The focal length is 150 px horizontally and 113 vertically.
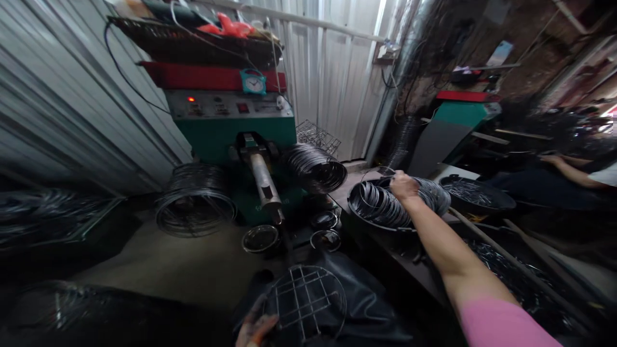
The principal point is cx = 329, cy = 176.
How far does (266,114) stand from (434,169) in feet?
5.364

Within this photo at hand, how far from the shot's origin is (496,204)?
1.059m

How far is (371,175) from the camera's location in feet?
3.555

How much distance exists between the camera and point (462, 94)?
114.0 cm

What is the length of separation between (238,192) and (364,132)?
1.339m

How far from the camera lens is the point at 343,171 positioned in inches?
22.00

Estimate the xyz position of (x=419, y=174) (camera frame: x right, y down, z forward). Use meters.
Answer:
(0.967, -0.029, 1.648)

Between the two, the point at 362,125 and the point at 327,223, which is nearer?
the point at 327,223

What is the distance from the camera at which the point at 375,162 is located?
1.993 meters

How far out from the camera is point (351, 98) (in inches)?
48.46

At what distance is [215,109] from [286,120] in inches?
8.44

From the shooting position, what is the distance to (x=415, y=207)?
358 millimetres

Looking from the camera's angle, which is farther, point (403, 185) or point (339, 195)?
point (339, 195)

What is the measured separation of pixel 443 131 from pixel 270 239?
5.740 feet

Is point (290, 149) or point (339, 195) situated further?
point (339, 195)

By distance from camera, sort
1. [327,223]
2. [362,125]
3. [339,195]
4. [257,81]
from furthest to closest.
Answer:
[362,125]
[327,223]
[339,195]
[257,81]

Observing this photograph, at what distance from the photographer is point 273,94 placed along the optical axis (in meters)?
0.543

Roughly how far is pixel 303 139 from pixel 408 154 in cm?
135.1

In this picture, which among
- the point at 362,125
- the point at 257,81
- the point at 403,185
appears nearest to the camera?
the point at 403,185

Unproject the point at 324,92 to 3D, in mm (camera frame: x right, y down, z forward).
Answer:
(-39, -788, 1078)

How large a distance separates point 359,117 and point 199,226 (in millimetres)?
1479

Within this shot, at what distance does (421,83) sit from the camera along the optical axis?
65.63 inches

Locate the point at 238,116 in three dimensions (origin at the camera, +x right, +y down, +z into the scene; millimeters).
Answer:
(-298, -261, 498)
